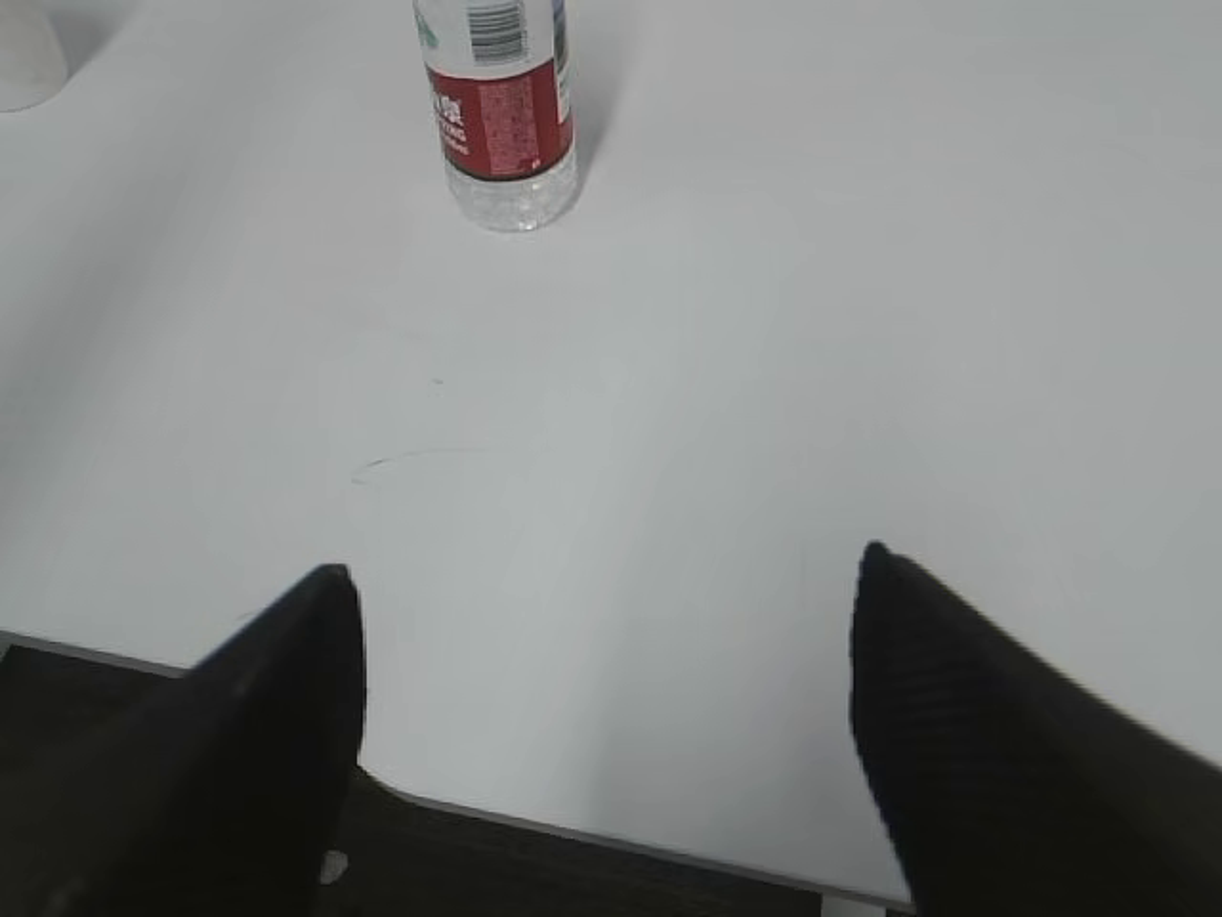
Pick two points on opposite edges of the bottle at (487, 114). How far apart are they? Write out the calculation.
Physical size ≈ 6.0 cm
Edges: (434, 118), (571, 108)
Size in pixels = √((571 - 434)² + (118 - 108)²) = 137 px
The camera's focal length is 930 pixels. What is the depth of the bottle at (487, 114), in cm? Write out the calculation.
Depth = focal length · physical size / size in pixels = 930 · 6.0 / 137 = 40.7 cm
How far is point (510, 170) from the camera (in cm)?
41.9
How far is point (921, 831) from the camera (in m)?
0.101
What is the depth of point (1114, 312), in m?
0.426
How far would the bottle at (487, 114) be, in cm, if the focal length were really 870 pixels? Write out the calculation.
Depth = focal length · physical size / size in pixels = 870 · 6.0 / 137 = 38.1 cm
